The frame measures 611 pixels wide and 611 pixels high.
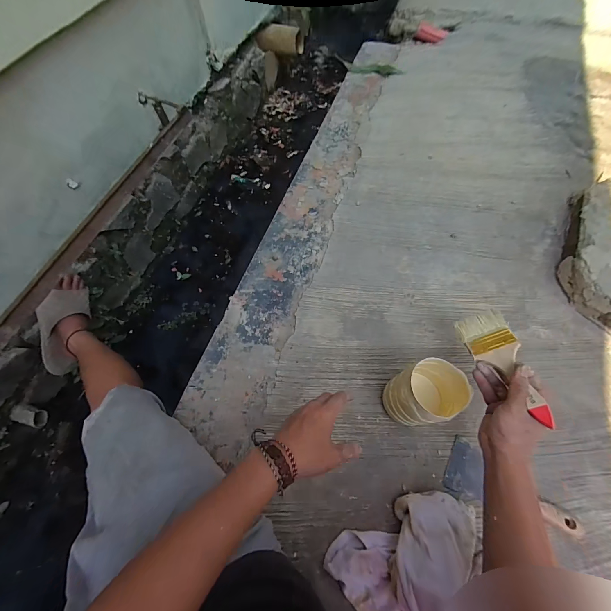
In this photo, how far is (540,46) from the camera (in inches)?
39.69

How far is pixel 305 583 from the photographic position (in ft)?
1.222

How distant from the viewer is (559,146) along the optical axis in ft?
2.662

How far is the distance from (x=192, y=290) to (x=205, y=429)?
0.568 meters

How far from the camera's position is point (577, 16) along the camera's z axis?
1079mm

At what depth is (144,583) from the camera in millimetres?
228

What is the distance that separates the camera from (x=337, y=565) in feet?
1.441

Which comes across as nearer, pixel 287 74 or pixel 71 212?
pixel 71 212

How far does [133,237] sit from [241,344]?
22.67 inches

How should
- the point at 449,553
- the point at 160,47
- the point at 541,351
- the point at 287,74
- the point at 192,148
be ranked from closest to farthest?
the point at 449,553
the point at 541,351
the point at 160,47
the point at 192,148
the point at 287,74

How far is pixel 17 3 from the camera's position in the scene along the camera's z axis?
21.71 inches

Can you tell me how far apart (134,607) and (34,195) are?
0.809m

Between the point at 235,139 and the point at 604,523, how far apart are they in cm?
153.9

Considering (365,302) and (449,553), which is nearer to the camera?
(449,553)

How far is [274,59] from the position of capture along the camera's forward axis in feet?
4.607

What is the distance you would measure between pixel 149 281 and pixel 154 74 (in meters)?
0.620

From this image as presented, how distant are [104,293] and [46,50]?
54.8cm

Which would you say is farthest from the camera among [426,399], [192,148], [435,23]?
[435,23]

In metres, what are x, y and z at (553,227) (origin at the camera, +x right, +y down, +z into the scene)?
(0.586, -0.185, 0.705)

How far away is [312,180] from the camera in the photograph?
0.827 metres

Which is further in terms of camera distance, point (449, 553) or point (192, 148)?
point (192, 148)

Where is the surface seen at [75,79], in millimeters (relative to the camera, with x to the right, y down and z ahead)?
(-518, -510, 673)

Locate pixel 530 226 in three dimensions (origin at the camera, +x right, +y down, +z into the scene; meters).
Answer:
(0.544, -0.190, 0.720)
